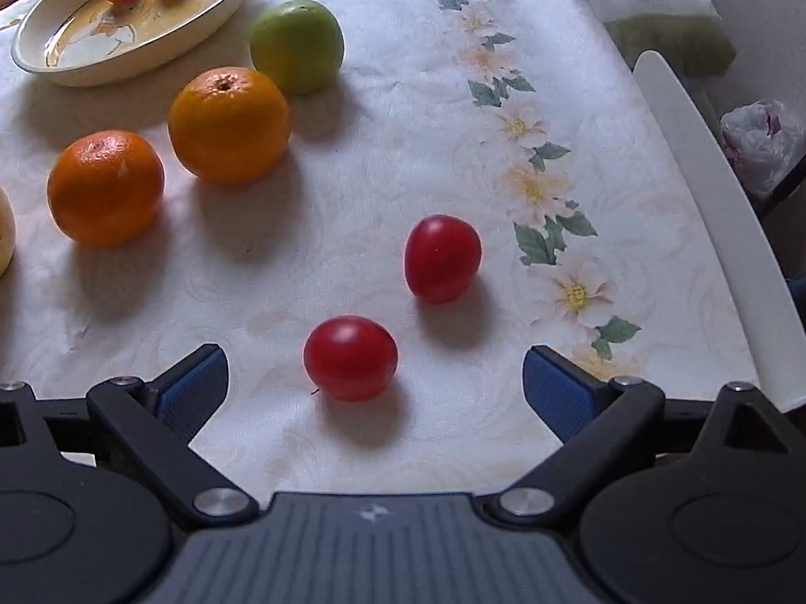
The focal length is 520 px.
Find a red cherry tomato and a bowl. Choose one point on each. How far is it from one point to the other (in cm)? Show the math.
Red cherry tomato: at (351, 354), depth ≈ 17.2 cm
Bowl: at (72, 18), depth ≈ 35.3 cm
Difference across the image ≈ 32.3 cm
Depth difference = 35.3 - 17.2 = 18.1 cm
Total distance = sqrt(difference across the image^2 + depth difference^2) = sqrt(32.3^2 + 18.1^2) = 37.0 cm
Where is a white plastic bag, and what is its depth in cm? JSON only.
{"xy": [761, 134], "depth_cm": 58.6}
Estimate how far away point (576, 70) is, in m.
0.272
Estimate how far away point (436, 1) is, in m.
0.328
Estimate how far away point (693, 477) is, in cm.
5.4
